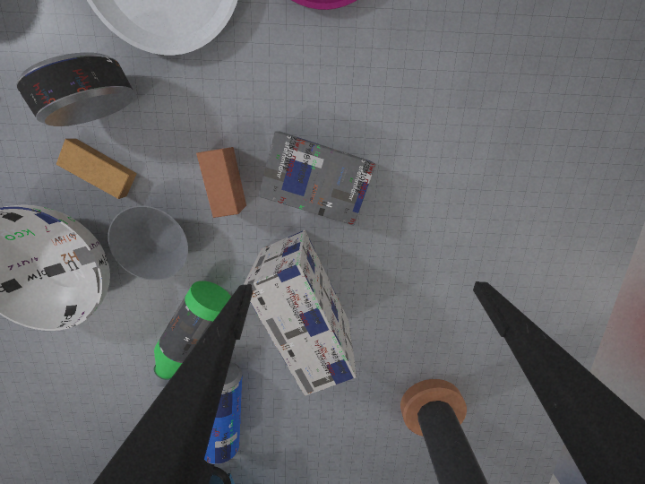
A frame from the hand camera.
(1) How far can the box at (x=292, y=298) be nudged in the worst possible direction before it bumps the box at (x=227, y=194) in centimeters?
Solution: 5 cm.
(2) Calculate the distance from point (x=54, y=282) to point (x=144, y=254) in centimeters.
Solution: 13 cm.
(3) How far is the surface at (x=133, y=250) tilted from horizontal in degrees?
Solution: 59°.
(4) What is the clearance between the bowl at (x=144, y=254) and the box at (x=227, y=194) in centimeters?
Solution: 4 cm.
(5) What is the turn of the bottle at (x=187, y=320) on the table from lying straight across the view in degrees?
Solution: 56°.
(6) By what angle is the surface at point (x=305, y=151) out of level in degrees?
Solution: 0°.
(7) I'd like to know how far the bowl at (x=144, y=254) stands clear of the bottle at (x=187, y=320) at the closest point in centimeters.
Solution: 2 cm.
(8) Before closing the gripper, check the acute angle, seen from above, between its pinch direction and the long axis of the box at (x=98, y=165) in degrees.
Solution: 33°.
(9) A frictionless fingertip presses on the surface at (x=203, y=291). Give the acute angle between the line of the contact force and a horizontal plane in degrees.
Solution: 0°.
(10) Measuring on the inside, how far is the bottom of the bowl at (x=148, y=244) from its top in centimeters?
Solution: 3 cm.
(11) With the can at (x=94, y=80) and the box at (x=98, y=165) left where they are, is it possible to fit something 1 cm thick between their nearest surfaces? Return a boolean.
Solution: True
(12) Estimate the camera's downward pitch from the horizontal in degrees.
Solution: 71°.
